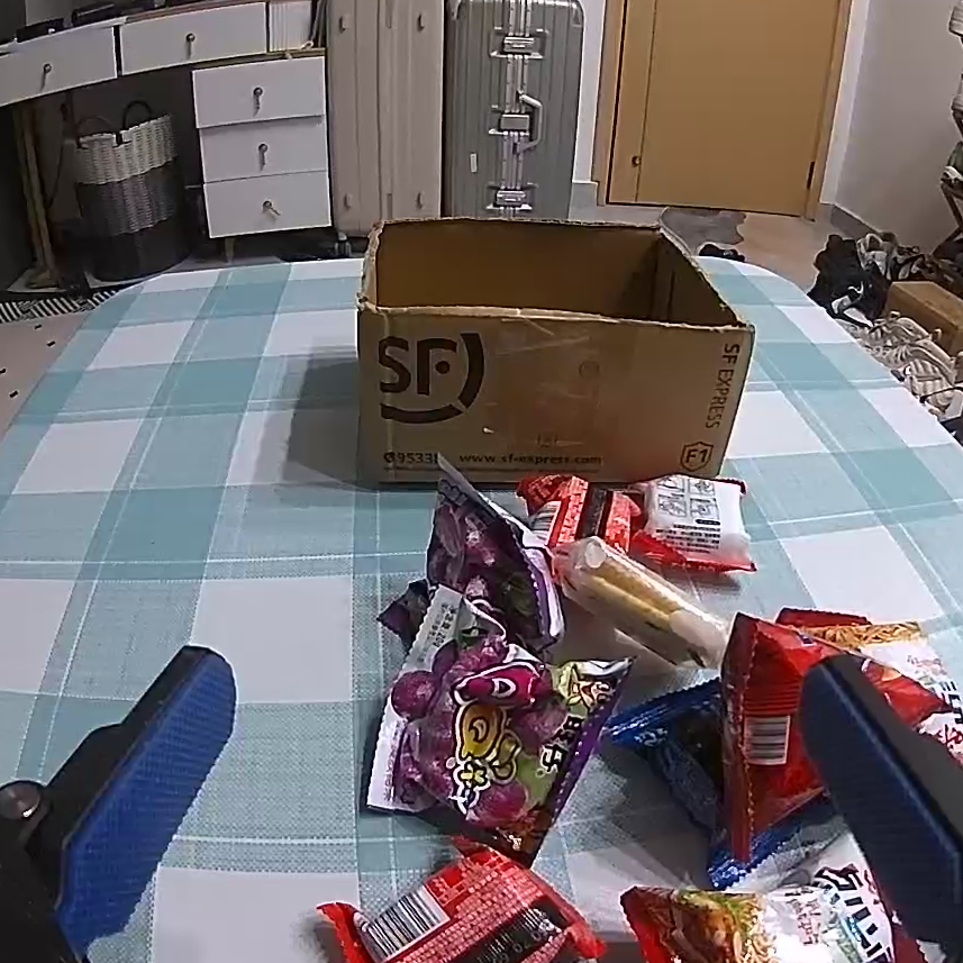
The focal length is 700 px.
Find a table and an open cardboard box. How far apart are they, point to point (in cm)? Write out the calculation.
Table: at (175, 428), depth: about 49.1 cm
Open cardboard box: at (546, 383), depth: about 40.7 cm
Difference in the image plane: about 28.1 cm
Depth difference = 49.1 - 40.7 = 8.4 cm
Distance = sqrt(difference in the image plane^2 + depth difference^2) = sqrt(28.1^2 + 8.4^2) = 29.3 cm
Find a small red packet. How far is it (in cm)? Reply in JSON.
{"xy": [462, 945], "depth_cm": 19.7}
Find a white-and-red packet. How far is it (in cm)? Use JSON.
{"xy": [698, 518], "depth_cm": 39.9}
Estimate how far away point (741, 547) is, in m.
0.390
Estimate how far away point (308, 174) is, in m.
2.094
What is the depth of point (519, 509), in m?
0.446
